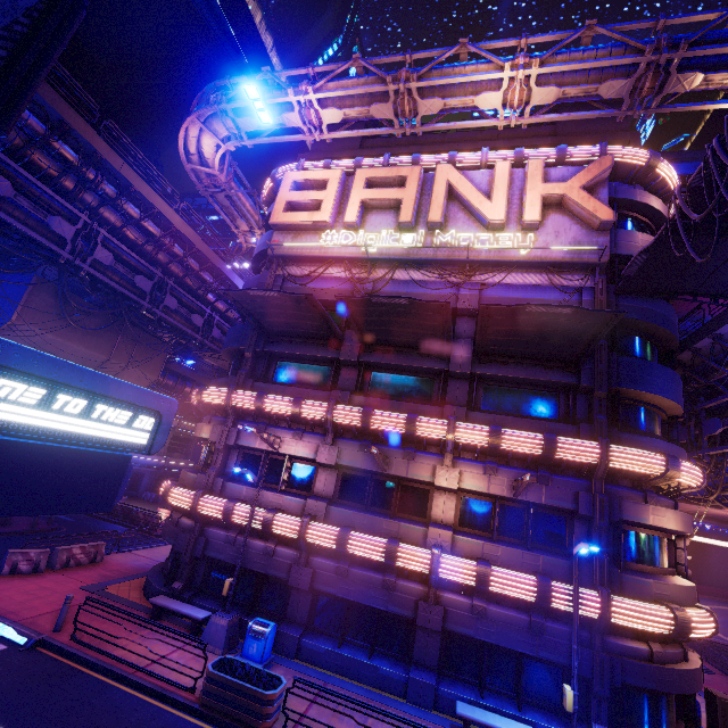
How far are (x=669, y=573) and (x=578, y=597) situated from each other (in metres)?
4.54

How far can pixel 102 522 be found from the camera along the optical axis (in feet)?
90.3

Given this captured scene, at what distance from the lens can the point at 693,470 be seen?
12.8m

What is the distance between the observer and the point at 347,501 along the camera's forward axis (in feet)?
50.5

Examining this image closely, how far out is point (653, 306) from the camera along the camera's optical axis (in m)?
14.9

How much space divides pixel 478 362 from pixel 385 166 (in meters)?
11.8

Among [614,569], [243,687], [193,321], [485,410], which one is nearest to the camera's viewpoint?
[243,687]

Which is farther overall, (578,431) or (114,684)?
(578,431)

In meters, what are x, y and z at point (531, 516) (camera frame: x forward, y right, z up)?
(13.55, 6.24, -5.69)

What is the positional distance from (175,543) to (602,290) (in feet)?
68.5

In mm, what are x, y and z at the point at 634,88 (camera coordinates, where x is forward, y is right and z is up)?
(15273, 11336, 11574)

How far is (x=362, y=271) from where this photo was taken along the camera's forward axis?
18.1 metres

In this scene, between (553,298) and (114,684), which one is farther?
(553,298)

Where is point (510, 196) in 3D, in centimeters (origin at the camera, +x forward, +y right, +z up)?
(1656, 665, 763)

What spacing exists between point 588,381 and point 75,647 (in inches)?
774

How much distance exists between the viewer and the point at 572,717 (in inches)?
406

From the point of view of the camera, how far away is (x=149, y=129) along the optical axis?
63031 mm

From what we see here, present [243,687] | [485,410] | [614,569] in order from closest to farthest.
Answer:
[243,687] < [614,569] < [485,410]

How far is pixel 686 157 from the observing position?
168ft

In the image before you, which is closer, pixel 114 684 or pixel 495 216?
pixel 114 684

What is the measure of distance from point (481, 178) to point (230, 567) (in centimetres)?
2099

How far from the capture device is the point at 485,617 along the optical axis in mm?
12406

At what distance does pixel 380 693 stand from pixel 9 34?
57.7ft
